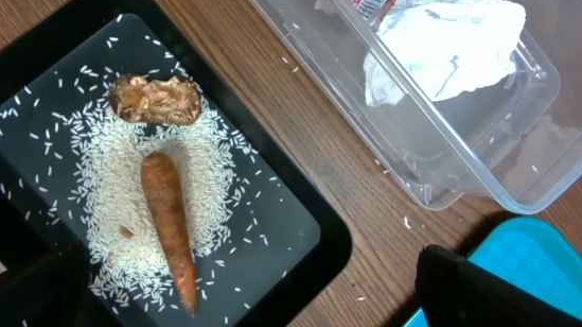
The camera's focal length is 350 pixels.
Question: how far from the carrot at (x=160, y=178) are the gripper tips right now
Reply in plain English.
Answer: approx 15.9 cm

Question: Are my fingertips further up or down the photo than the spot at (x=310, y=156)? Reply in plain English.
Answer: The fingertips are further down in the photo.

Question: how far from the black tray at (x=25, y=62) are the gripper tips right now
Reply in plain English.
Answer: approx 23.8 cm

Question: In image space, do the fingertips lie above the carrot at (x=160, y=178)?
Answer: No.

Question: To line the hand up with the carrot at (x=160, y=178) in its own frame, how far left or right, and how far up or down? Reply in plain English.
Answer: Move 6.5 cm to the left and 6.0 cm down.

